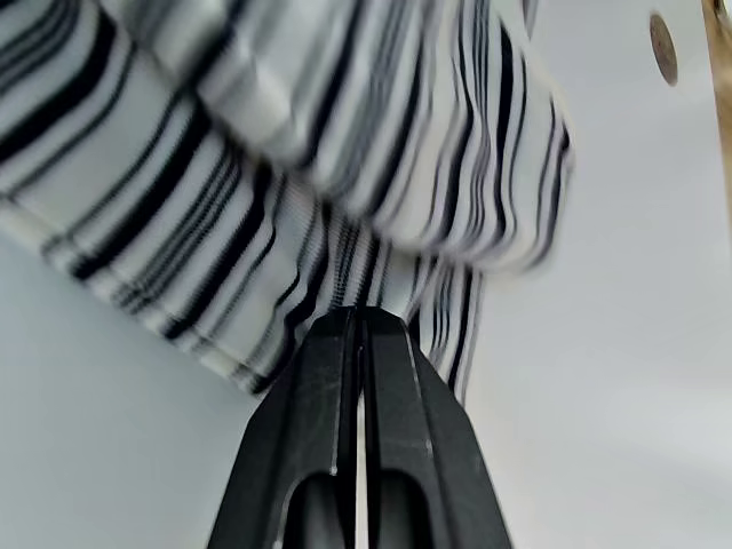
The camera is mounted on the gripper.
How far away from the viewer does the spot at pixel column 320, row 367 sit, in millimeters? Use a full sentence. The camera is separated from the spot at pixel column 320, row 367 by 66 millimetres.
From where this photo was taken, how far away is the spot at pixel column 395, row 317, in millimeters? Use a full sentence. The distance from the camera to the spot at pixel column 395, row 317 is 83 millimetres.
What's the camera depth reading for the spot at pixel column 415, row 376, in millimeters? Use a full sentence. From where the picture was taken, the spot at pixel column 415, row 376 is about 67 millimetres away.
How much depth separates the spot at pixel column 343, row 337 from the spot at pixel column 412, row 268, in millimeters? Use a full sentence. The extra depth of the spot at pixel column 412, row 268 over the spot at pixel column 343, row 337 is 34 millimetres.
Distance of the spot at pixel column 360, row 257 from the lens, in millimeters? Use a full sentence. Along the camera's viewing axis, the spot at pixel column 360, row 257 is 99 millimetres out.
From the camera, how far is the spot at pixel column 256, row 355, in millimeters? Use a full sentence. Looking through the camera, the spot at pixel column 256, row 355 is about 88 millimetres away.
